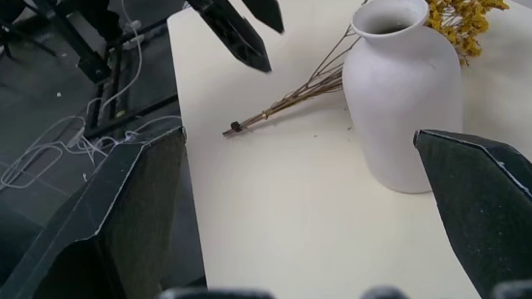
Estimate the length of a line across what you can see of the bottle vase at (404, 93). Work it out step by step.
Actual size ≈ 7.6 cm
Opposite edges: (344, 93), (461, 93)
Size in the image = 461 − 344 = 117 px
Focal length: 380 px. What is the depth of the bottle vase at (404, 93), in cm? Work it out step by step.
Distance = focal length × actual size / size in the image = 380 × 7.6 / 117 = 24.7 cm
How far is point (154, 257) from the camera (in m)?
0.076
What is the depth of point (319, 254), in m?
0.285
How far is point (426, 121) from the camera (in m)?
0.246
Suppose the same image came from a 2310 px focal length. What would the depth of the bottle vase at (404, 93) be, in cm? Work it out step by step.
Distance = focal length × actual size / size in the image = 2310 × 7.6 / 117 = 150.1 cm
